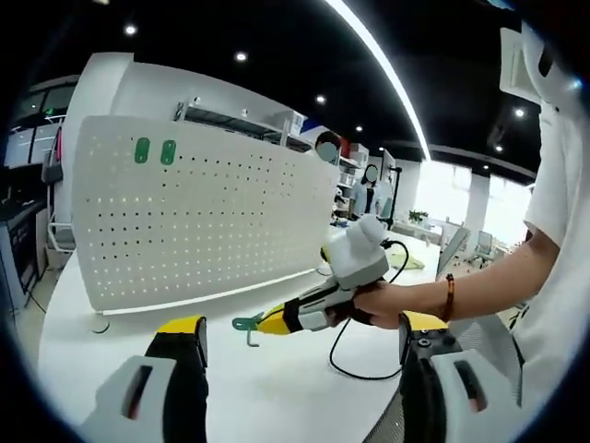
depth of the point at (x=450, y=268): 11 ft.
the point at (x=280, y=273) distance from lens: 2 ft.
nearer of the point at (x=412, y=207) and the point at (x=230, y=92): The point at (x=230, y=92).
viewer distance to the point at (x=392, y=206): 7 ft.
